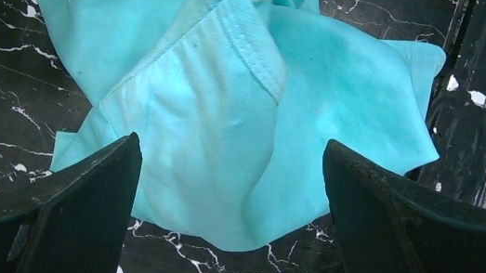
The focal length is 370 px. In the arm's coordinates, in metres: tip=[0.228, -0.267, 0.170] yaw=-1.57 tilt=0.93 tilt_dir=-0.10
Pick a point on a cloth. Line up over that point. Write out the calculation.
Cloth: at (202, 57)
Spot straight below the gripper: (228, 146)
Offset right in the image: about -0.012 m
Offset up in the image: about 0.036 m
Image right, in the arm's axes = (cos(yaw), sin(yaw)) = (cos(-1.57), sin(-1.57)) = (0.001, -1.000)
Image up, in the arm's axes = (-sin(yaw), cos(yaw)) = (1.000, 0.001)
Move = offset right * image right + offset up * image up = -0.012 * (0.001, -1.000) + 0.036 * (1.000, 0.001) = (0.036, 0.012) m
New position = tip + move = (0.228, -0.267) + (0.036, 0.012) = (0.264, -0.255) m
Length of the move = sqrt(0.036^2 + 0.012^2) = 0.038 m
Lined up before the move (within 0.02 m)? 0.038 >= 0.02, so no
